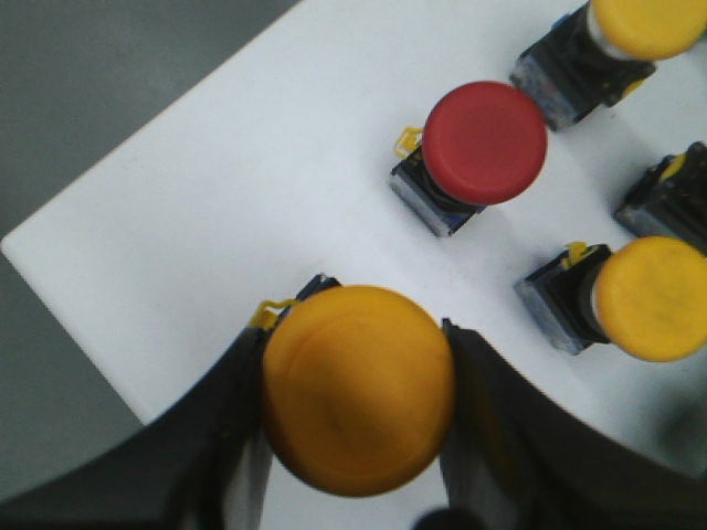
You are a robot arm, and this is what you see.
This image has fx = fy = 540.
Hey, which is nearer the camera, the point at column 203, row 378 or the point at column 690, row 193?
The point at column 203, row 378, it seems.
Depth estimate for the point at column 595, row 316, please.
It's roughly 175 millimetres from the lens.
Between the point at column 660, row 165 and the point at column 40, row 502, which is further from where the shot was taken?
The point at column 660, row 165.
